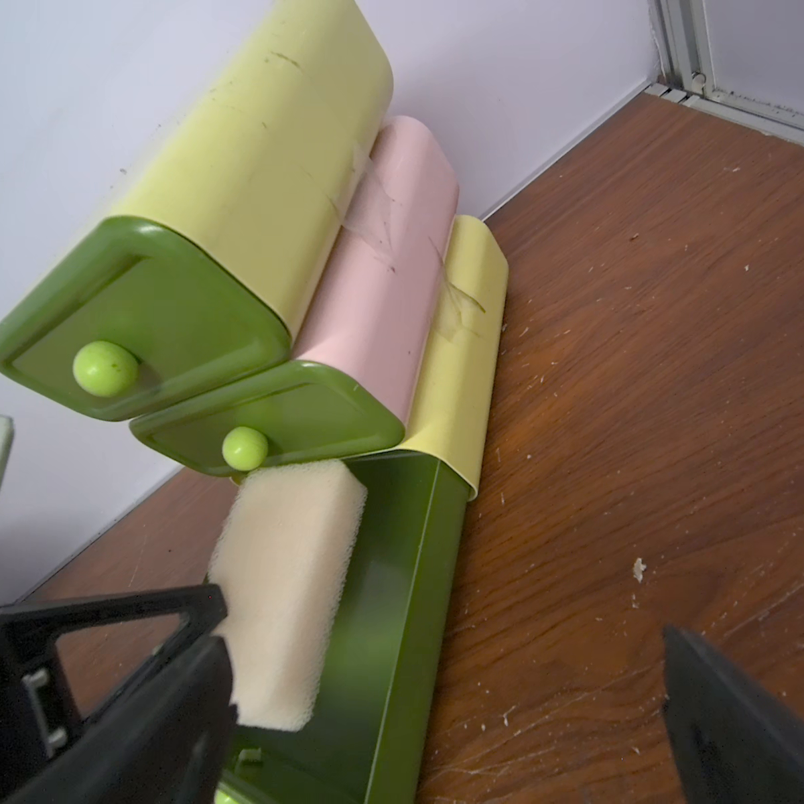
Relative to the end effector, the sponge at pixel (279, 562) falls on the left.
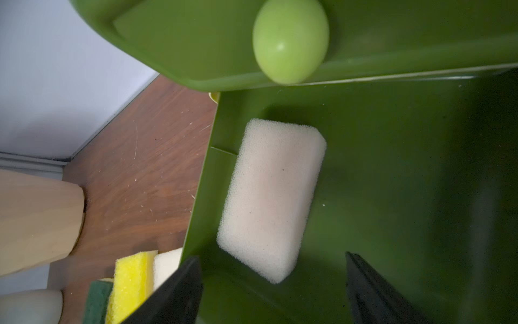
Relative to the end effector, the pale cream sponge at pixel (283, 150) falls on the right.
